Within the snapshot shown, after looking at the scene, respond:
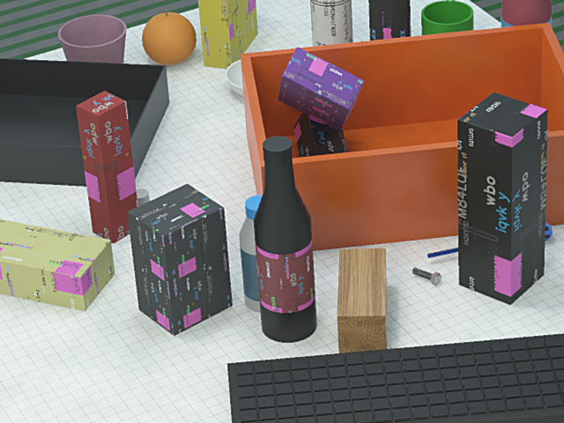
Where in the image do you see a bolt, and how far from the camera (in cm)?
(427, 275), 216.2 cm

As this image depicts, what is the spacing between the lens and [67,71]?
2.524 m

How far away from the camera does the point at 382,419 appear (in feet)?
6.395

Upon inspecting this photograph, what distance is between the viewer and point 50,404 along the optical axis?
202.4cm

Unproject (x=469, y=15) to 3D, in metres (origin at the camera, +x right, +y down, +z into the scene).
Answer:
(0.242, -0.253, 2.534)

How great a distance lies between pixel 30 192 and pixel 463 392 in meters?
0.653

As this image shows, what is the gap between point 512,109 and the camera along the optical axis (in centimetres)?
205.0

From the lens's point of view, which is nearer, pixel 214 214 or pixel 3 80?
pixel 214 214

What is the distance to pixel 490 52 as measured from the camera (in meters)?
2.398

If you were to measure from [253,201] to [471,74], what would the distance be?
1.469 ft

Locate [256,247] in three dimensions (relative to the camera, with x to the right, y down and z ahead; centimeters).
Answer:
(-2.6, 3.7, 204.3)

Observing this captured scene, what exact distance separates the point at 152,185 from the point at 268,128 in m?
0.168

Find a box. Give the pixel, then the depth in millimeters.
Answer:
[319,89], 2200 millimeters

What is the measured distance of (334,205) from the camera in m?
2.198

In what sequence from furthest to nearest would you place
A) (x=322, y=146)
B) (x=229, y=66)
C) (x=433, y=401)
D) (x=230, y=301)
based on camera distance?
(x=229, y=66) → (x=322, y=146) → (x=230, y=301) → (x=433, y=401)

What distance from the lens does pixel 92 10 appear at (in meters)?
4.556

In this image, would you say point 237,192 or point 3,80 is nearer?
point 237,192

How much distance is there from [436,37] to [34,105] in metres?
0.534

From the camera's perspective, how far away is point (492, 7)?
4.458 meters
